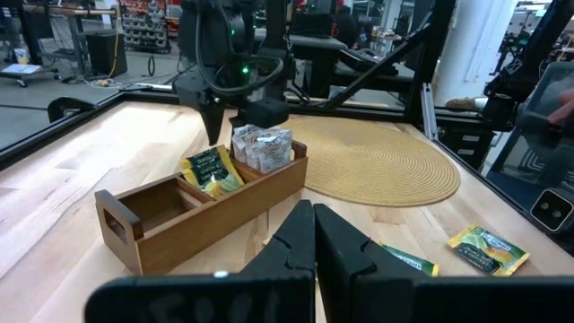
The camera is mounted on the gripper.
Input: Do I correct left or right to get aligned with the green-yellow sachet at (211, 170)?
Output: left
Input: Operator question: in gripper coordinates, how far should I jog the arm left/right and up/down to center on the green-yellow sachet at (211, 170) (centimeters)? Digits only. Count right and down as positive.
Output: [-10.4, 6.9]
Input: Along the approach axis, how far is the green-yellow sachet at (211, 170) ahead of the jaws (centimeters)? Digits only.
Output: 22.6
